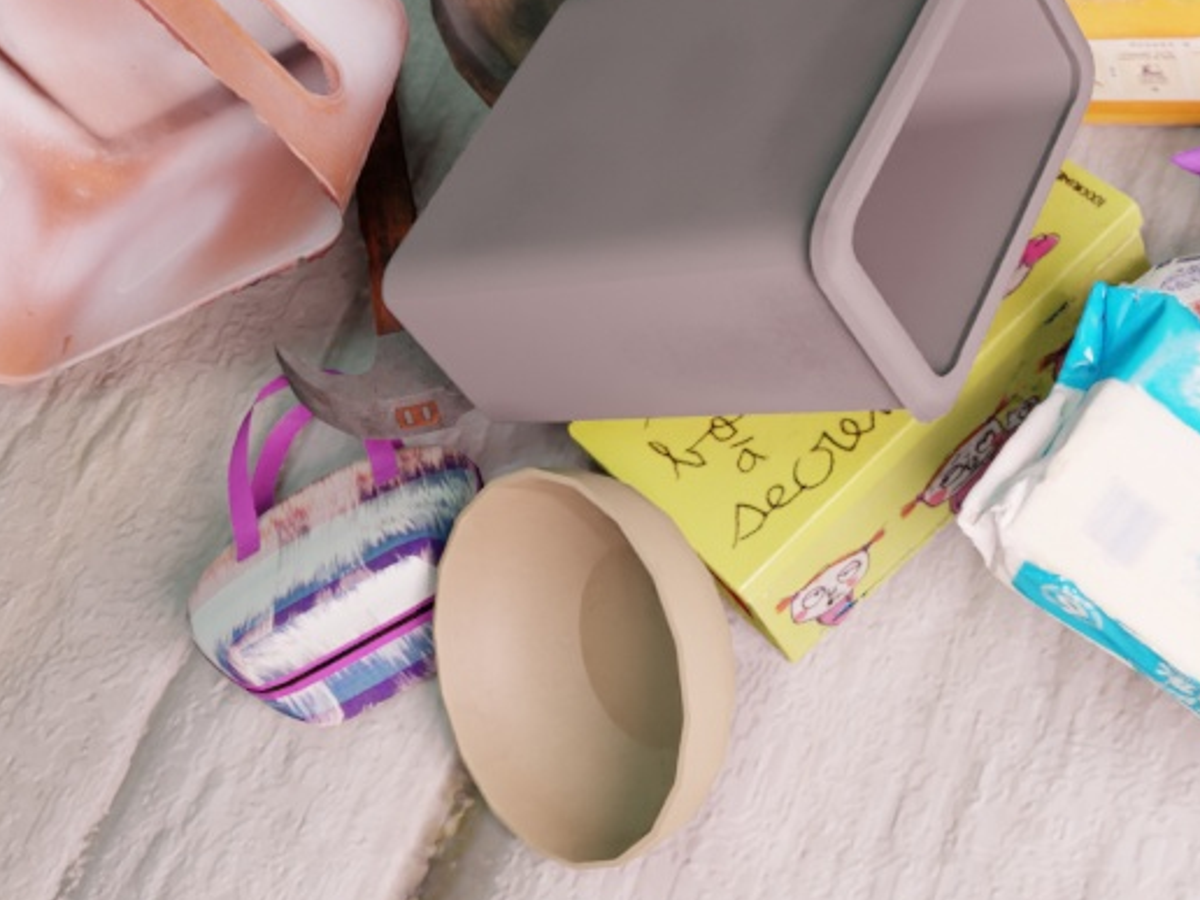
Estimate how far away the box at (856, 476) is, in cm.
87.0
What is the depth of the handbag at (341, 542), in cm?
93.1
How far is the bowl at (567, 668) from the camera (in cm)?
81.5
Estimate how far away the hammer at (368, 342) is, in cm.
101.8
